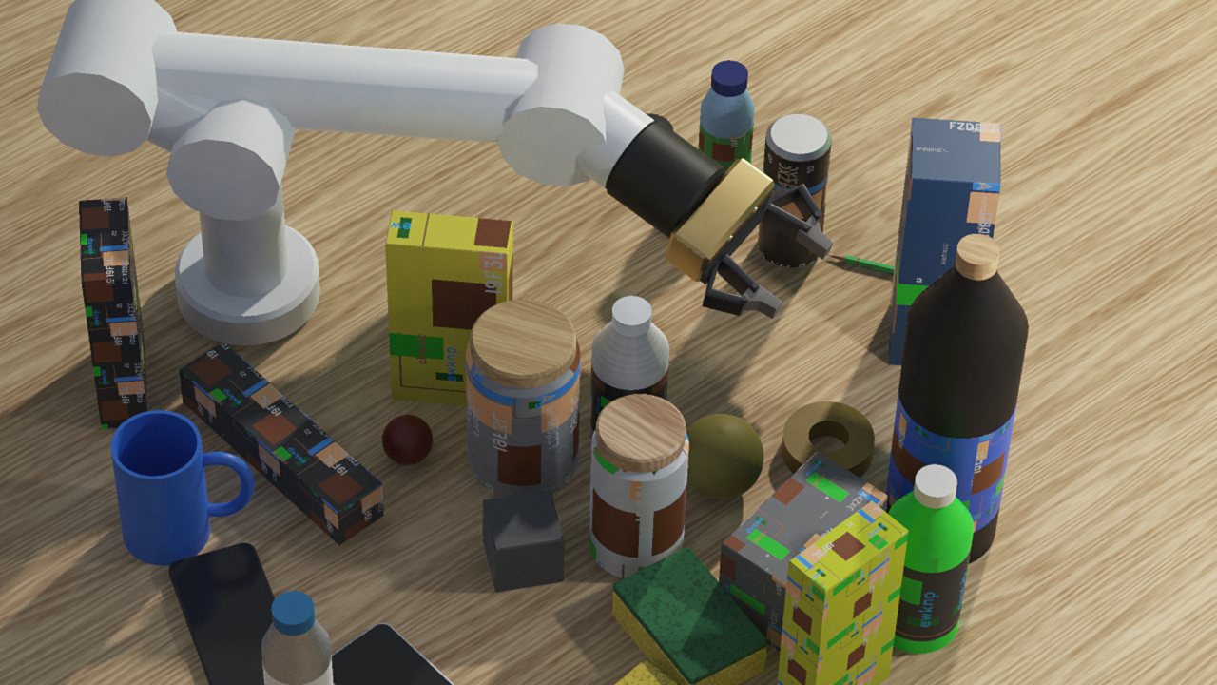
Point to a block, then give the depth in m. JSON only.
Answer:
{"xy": [523, 540], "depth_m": 2.623}

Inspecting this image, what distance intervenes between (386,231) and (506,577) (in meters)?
0.390

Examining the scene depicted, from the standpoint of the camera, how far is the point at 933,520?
253.0 cm

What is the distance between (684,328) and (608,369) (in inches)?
7.04

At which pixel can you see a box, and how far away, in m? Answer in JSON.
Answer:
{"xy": [844, 603], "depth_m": 2.475}

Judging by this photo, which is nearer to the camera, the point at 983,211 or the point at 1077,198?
the point at 983,211

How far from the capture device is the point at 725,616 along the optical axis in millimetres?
2599

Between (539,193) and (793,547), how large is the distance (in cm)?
48.8

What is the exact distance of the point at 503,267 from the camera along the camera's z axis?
2.653 metres

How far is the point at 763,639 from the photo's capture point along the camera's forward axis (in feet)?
8.481

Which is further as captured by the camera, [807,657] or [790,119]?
[790,119]

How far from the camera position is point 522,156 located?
2775 mm

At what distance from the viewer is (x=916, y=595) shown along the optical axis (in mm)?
2573

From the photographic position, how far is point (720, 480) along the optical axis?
8.785 feet

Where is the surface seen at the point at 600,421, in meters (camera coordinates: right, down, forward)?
(-0.006, 0.059, 2.582)

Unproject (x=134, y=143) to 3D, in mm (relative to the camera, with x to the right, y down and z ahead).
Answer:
(-362, -152, 2668)

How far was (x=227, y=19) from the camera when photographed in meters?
3.071

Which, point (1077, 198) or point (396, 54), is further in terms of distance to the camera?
point (1077, 198)

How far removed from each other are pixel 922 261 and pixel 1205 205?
0.342 m
